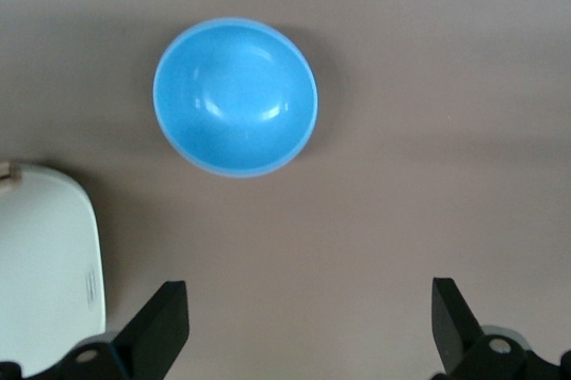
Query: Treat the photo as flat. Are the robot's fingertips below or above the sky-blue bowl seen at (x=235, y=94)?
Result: In the photo, the robot's fingertips are below the sky-blue bowl seen at (x=235, y=94).
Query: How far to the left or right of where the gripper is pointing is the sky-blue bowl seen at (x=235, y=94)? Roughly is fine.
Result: The TCP must translate sideways to align with the sky-blue bowl seen at (x=235, y=94), by 9 centimeters to the left.
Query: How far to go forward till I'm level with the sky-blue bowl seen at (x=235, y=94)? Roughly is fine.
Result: The gripper's remaining advance to be level with the sky-blue bowl seen at (x=235, y=94) is 23 centimeters.
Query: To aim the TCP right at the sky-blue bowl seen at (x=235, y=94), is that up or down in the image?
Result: In my own camera frame, to point at the sky-blue bowl seen at (x=235, y=94) I have to go up.
